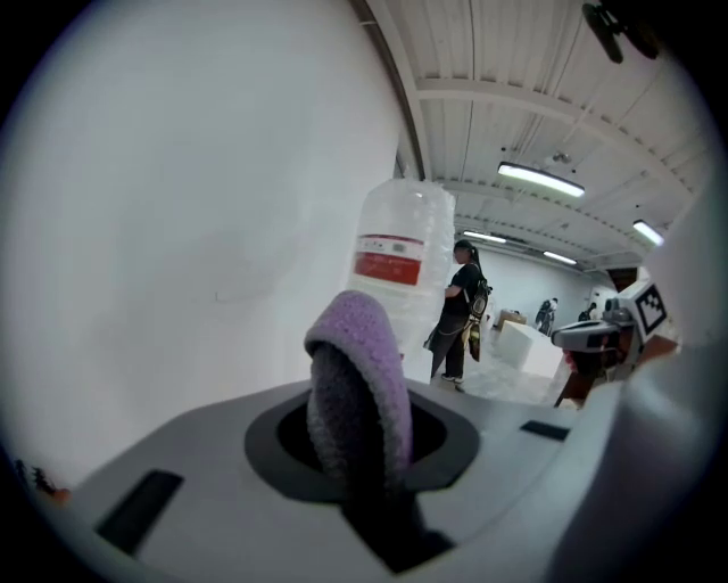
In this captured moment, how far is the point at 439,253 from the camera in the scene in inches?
14.89

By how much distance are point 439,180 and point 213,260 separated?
131.73 inches

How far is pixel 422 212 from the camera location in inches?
13.90

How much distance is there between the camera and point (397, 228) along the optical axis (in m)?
0.36

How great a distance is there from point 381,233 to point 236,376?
608mm

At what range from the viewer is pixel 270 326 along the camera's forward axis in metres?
0.55

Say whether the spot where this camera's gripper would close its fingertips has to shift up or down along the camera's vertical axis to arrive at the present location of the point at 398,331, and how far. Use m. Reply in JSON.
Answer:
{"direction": "down", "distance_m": 0.046}

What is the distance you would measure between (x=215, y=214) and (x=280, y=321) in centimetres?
41.1

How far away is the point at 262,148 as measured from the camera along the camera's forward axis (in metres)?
0.37

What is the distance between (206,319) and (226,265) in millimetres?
149

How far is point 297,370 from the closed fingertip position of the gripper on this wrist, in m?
0.77

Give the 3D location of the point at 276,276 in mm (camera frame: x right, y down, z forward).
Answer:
(-292, -46, 546)

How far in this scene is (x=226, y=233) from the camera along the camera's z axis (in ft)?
1.18

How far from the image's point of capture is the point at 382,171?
1.15 meters

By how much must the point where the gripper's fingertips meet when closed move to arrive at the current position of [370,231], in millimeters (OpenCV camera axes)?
(10, -191, 284)

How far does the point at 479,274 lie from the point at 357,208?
135.0cm

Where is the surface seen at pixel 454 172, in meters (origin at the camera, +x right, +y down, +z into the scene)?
(1.469, -1.883, 2.238)

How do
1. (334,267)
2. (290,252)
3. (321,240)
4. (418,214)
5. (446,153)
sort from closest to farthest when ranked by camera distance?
(418,214)
(290,252)
(321,240)
(334,267)
(446,153)

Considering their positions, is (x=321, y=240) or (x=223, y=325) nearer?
(x=223, y=325)

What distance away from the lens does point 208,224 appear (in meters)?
0.31

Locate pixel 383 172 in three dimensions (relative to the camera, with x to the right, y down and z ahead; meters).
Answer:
(0.163, -0.908, 1.169)

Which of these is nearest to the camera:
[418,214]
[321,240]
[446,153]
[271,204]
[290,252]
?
[418,214]

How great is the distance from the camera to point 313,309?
0.77m

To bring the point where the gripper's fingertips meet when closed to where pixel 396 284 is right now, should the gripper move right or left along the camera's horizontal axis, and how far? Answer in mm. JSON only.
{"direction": "right", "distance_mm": 66}

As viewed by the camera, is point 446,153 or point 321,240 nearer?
point 321,240

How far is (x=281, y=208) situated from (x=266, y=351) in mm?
497
